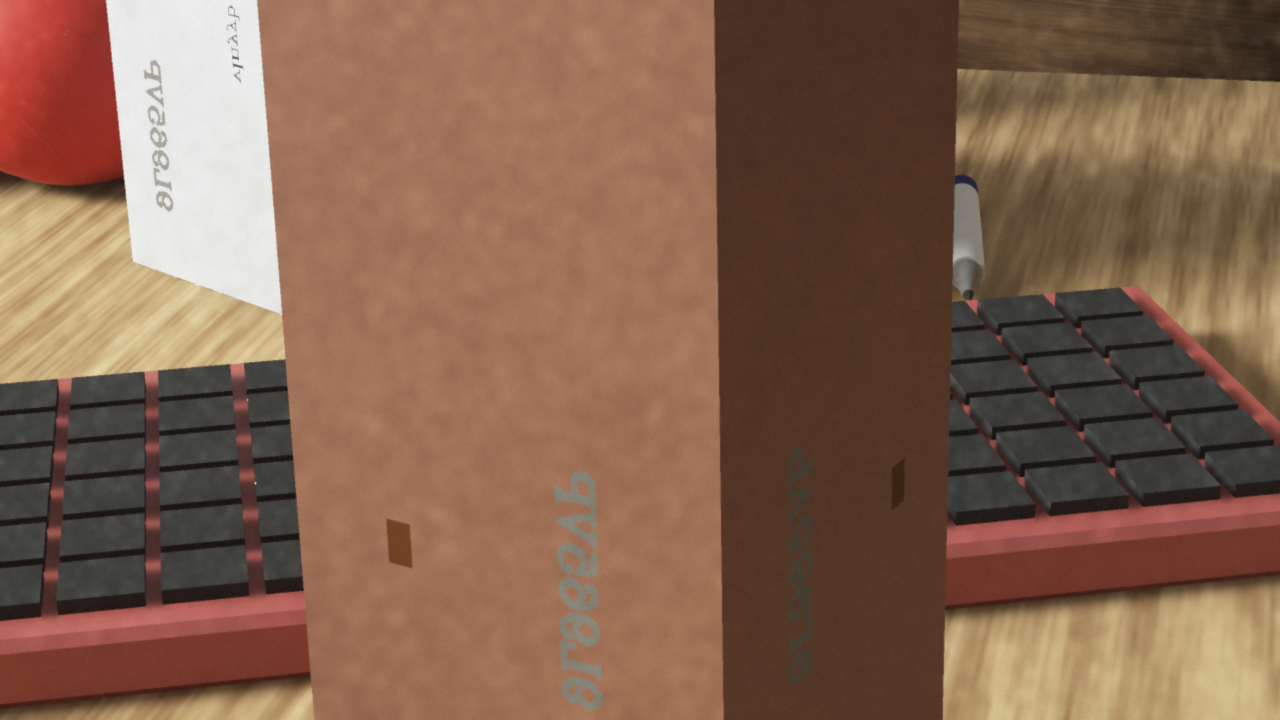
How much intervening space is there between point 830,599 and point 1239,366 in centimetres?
28.3

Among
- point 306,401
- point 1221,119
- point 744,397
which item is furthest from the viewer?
point 1221,119

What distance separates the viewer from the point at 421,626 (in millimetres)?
359

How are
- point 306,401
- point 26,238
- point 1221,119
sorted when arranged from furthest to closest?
point 1221,119, point 26,238, point 306,401

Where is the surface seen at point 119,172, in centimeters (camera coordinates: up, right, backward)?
(5.4, -15.0, -75.1)

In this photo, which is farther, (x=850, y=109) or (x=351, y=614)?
(x=351, y=614)

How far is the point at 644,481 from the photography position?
33.0 centimetres

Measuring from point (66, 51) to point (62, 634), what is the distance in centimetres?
28.8

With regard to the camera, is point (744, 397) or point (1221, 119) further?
point (1221, 119)

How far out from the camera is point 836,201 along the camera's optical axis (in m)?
0.337

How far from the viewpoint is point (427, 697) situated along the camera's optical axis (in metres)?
0.363

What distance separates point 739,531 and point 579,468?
22 millimetres

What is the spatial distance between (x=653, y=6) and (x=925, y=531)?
4.30 inches

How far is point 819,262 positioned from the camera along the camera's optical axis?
33.6 centimetres

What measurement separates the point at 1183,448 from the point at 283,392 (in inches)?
7.58

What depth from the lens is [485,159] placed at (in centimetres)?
32.6

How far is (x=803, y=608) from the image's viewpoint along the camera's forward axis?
35.0 centimetres

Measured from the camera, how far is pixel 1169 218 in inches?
28.10

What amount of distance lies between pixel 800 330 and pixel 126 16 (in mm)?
376

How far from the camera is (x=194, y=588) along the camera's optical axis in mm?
481

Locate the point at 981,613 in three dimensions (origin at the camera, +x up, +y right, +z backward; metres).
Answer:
(-0.049, 0.066, -0.501)

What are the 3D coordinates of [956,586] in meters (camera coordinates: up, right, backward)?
(-0.043, 0.061, -0.499)
